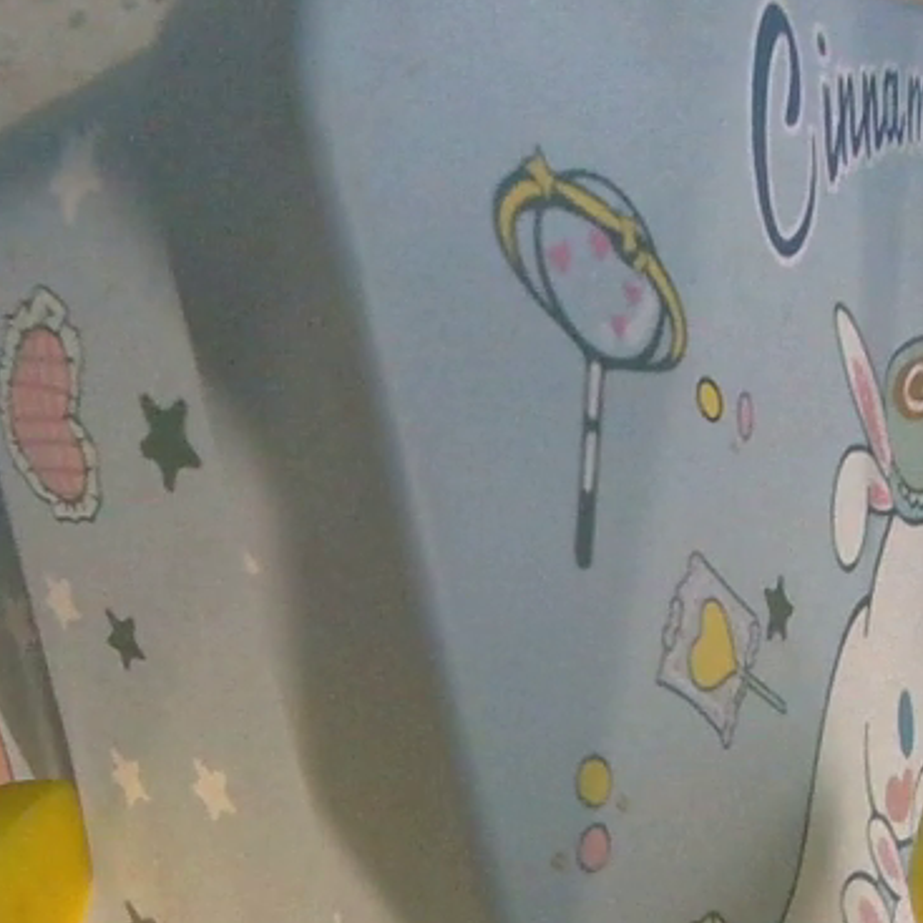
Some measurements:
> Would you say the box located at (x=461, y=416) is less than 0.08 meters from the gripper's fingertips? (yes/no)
Yes.
